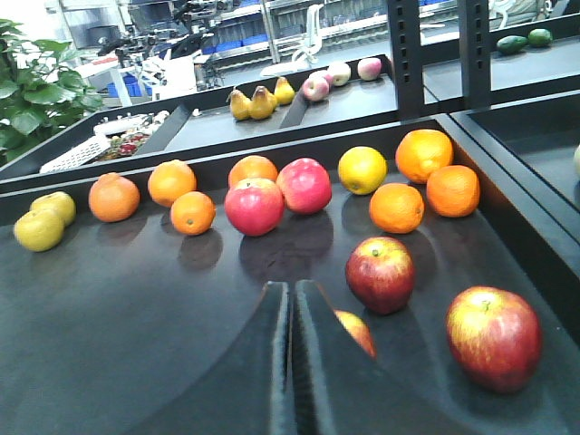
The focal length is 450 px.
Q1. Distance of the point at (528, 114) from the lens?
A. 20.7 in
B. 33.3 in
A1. B. 33.3 in

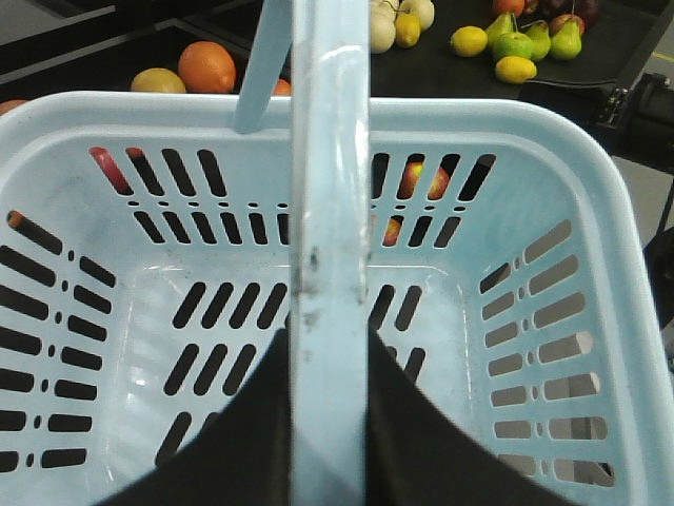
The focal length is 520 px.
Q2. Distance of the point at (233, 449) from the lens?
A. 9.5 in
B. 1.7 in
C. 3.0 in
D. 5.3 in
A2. C. 3.0 in

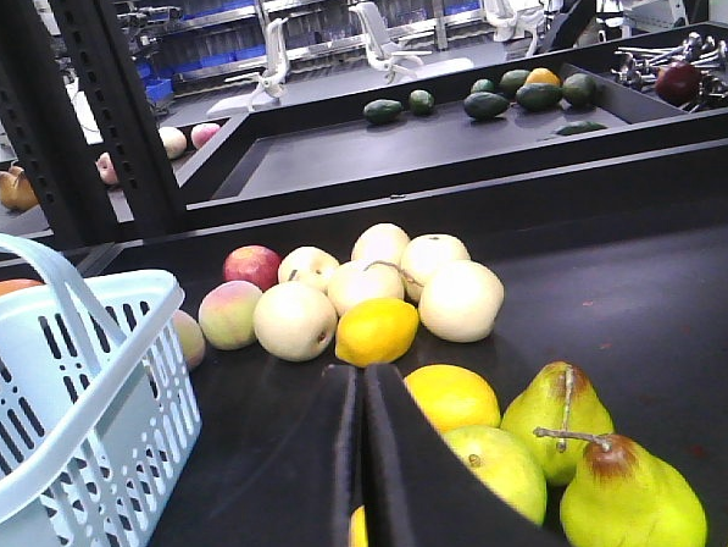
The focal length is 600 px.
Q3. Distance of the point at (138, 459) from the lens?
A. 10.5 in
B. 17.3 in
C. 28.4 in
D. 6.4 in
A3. B. 17.3 in

